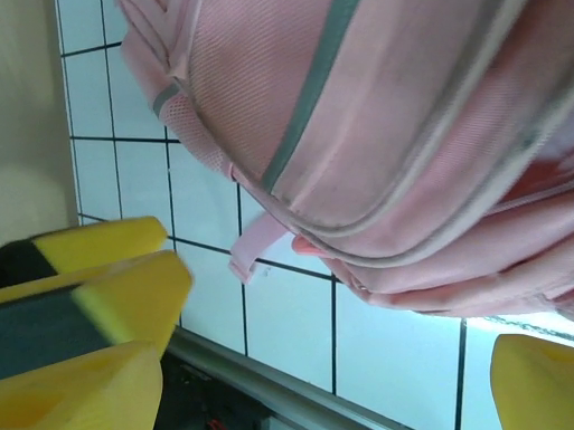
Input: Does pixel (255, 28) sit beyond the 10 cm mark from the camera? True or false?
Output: True.
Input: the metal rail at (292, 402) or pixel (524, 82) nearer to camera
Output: Closer: pixel (524, 82)
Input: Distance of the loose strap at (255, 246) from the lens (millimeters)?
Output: I'd estimate 379 mm.
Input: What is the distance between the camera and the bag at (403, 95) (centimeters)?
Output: I'd say 15.1 cm.
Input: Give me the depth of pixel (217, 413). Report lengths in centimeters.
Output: Maybe 44.4 cm.
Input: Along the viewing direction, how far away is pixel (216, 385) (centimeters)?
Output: Maybe 44.8 cm.
